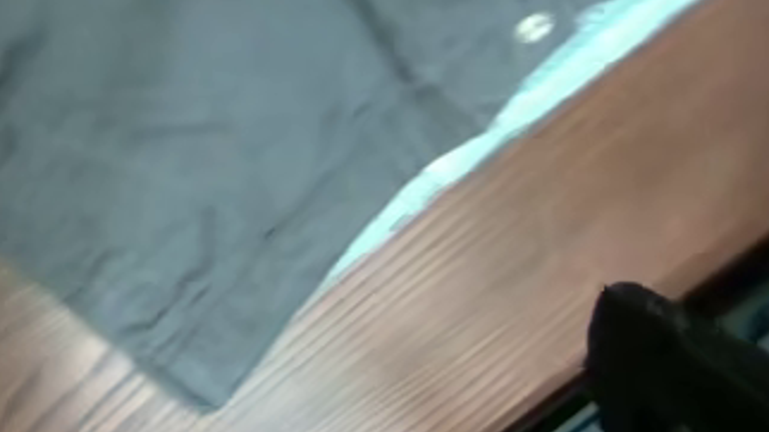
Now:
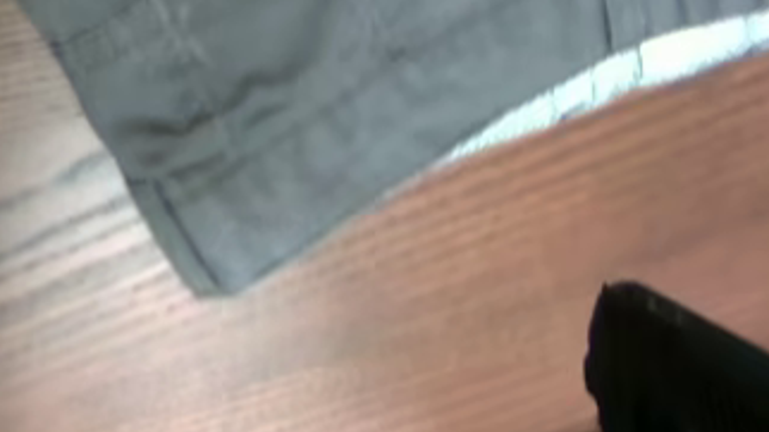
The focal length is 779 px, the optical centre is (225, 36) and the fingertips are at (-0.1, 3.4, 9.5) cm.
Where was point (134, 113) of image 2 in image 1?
[123, 323]
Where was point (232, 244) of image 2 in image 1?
[209, 378]
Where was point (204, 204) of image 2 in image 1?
[181, 360]
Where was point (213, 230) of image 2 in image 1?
[193, 374]
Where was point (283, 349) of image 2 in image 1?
[275, 427]
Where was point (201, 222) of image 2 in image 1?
[184, 371]
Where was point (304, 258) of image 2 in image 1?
[262, 368]
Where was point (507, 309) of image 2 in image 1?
[420, 350]
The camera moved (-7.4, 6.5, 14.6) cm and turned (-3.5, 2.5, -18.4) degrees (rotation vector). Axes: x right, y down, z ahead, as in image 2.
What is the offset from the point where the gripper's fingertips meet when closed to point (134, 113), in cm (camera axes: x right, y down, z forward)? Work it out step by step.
Same point in image 1: (123, 323)
Lens distortion: small
Corrected for the turn = (123, 323) rotated by (3.5, -2.5, 18.4) degrees = (14, 222)
Shift in x = 14 − 134 = -120 px
Pixels from centre = 14 − 225 = -211 px
Depth = (focal length × move right − pixels from centre × move ahead) ÷ shift = (779 × (-7.4) − (-211) × 14.6) ÷ (-120) = (-5764.6 − (-3080.6)) ÷ (-120) = -2684 ÷ (-120) = 22.4 cm
Right of the camera = (x − centre x) × depth ÷ focal length = (134 − 225) × 22.4 ÷ 779 = -2.6 cm
Down from the camera = (y − centre y) × depth ÷ focal length = (113 − 36) × 22.4 ÷ 779 = 2.2 cm
From the fingertips = (right, down, depth) − fingertips = (-2.6, 2.2, 22.4) − (-0.1, 3.4, 9.5) = (-2.5, -1.2, 12.9) cm
Would the fingertips close on that exact spot? no
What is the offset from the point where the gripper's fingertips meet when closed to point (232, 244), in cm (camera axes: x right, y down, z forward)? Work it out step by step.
Same point in image 1: (209, 378)
Lens distortion: small
Corrected for the turn = (209, 378) rotated by (3.5, -2.5, 18.4) degrees = (79, 298)
Shift in x = 79 − 232 = -153 px
Pixels from centre = 79 − 225 = -146 px
Depth = (focal length × move right − pixels from centre × move ahead) ÷ shift = (779 × (-7.4) − (-146) × 14.6) ÷ (-153) = (-5764.6 − (-2131.6)) ÷ (-153) = -3633 ÷ (-153) = 23.7 cm
Right of the camera = (x − centre x) × depth ÷ focal length = (232 − 225) × 23.7 ÷ 779 = 0.2 cm
Down from the camera = (y − centre y) × depth ÷ focal length = (244 − 36) × 23.7 ÷ 779 = 6.3 cm
From the fingertips = (right, down, depth) − fingertips = (0.2, 6.3, 23.7) − (-0.1, 3.4, 9.5) = (0.3, 2.9, 14.2) cm
Would the fingertips close on that exact spot? no
